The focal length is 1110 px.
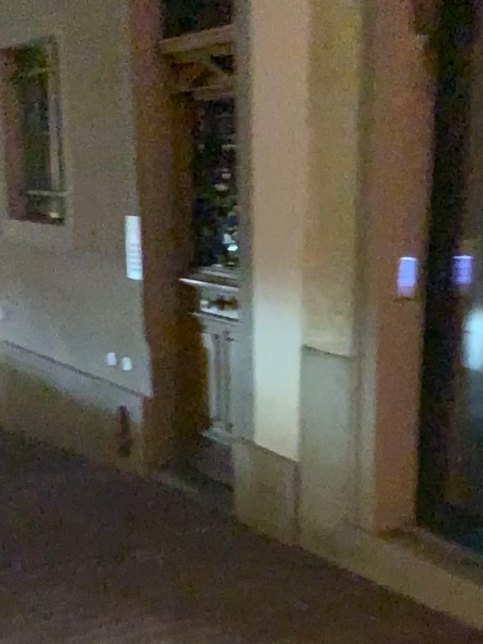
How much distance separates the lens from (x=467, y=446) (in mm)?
3721

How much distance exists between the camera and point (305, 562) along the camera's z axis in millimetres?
4117

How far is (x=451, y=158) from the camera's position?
3.65 m

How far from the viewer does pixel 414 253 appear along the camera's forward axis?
12.4 feet

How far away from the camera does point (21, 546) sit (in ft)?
14.6

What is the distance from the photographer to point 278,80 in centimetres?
435

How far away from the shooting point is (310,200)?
164 inches

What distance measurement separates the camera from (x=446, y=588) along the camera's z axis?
356 centimetres

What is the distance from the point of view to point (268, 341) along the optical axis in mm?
4554
